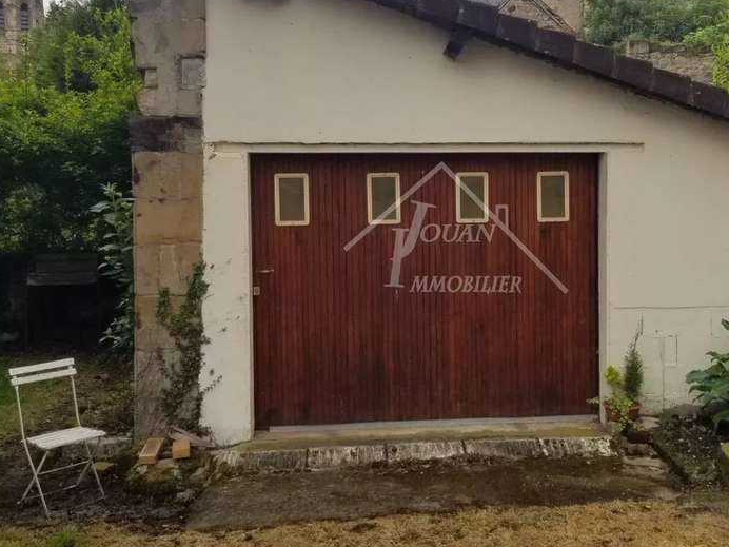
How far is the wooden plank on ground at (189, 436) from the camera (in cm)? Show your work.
Edges: (168, 433), (216, 442)
Actual span ≈ 34.4 cm
Apparent span = sqrt((216 - 168)^2 + (442 - 433)^2) = 49 px
Focal length ≈ 780 px
Depth = focal length * actual span / apparent span = 780 * 34.4 / 49 = 547.6 cm
